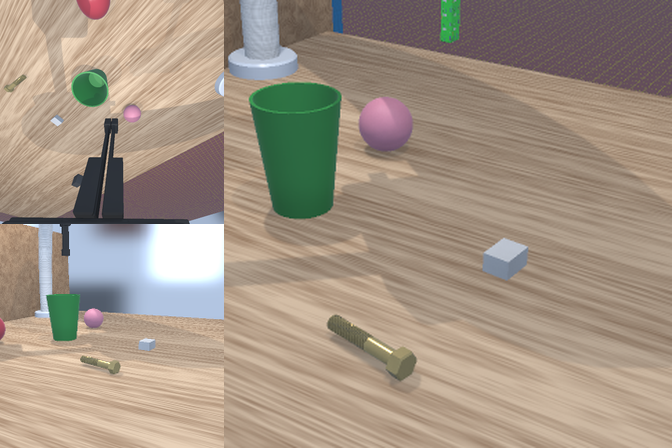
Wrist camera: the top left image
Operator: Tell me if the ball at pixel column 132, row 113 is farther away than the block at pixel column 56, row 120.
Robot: No.
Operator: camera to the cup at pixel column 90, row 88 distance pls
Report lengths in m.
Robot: Around 0.324 m.
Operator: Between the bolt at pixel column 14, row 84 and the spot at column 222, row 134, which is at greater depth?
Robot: The spot at column 222, row 134.
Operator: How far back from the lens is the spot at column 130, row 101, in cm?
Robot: Around 36.4 cm.
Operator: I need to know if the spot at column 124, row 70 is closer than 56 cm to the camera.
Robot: Yes.
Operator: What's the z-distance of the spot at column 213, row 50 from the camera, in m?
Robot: Around 0.279 m.
